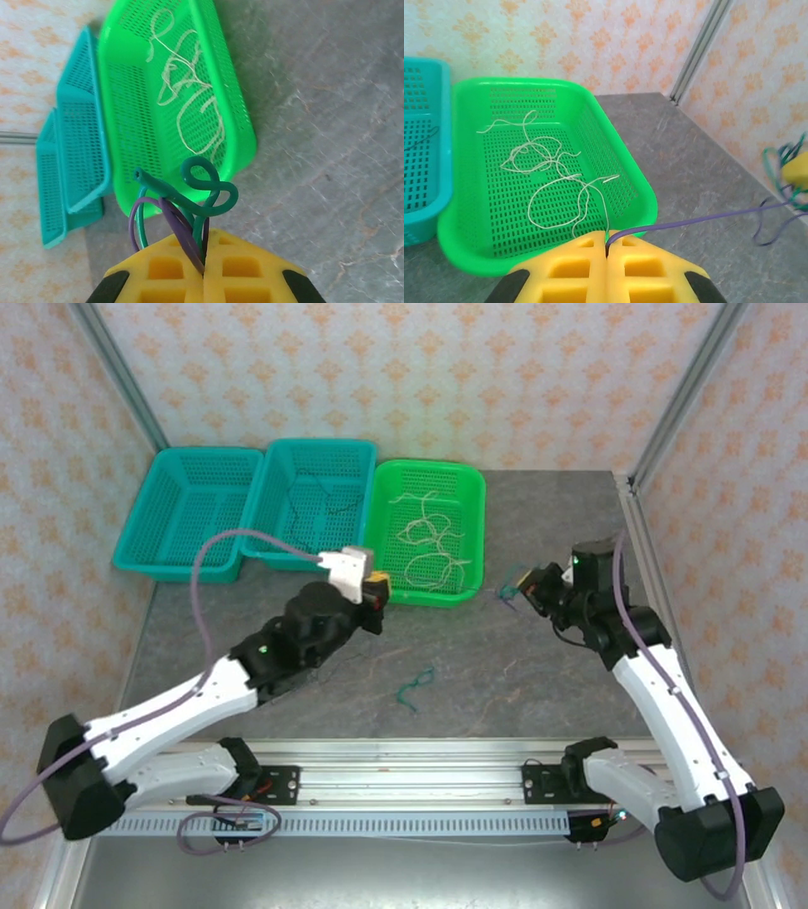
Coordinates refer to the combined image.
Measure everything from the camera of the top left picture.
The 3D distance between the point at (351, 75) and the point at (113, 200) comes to 578 mm.
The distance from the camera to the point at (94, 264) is 703 mm.
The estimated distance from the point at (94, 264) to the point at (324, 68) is 749 mm.
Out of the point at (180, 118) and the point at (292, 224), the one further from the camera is the point at (180, 118).
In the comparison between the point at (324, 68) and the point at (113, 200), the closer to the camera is the point at (324, 68).
